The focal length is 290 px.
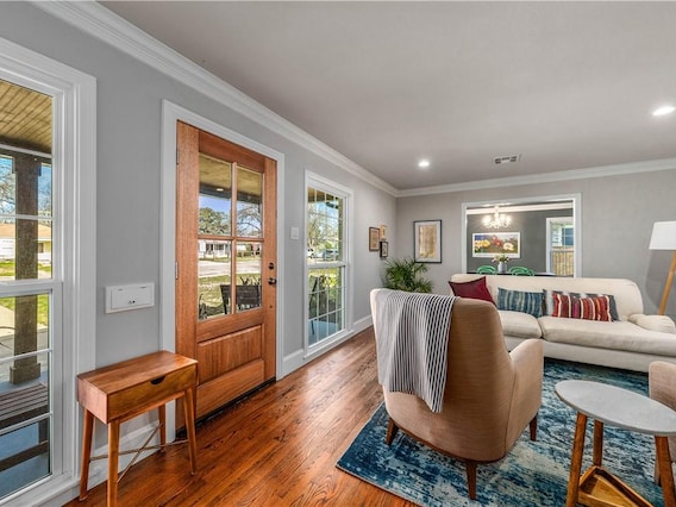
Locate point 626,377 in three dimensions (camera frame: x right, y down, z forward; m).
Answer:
(2.74, 1.18, 2.81)

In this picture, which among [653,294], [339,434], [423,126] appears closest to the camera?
[339,434]

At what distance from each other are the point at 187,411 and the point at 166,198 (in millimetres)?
1230

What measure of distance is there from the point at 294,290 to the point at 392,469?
5.71ft

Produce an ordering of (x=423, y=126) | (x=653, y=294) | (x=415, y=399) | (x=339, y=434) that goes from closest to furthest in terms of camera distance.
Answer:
(x=415, y=399)
(x=339, y=434)
(x=423, y=126)
(x=653, y=294)

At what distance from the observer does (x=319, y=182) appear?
11.2ft

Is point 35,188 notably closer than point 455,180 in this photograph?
Yes

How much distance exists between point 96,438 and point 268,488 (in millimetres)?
921

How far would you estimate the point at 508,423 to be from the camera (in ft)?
4.71

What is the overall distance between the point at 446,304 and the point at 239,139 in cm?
194

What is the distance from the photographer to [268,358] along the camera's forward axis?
260cm

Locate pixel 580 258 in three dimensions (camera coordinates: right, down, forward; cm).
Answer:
(356, 8, 435)

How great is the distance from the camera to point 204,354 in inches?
81.0

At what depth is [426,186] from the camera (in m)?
5.34

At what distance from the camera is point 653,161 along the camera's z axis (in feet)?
12.6

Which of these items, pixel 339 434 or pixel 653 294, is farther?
pixel 653 294

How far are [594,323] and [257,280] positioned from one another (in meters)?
3.49

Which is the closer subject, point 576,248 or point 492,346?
point 492,346

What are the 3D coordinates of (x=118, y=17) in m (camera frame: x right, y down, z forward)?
(-1.14, -1.23, 1.52)

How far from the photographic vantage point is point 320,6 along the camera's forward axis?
145cm

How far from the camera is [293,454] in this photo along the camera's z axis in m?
1.73

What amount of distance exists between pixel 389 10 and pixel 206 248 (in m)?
1.81

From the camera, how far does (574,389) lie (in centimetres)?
138
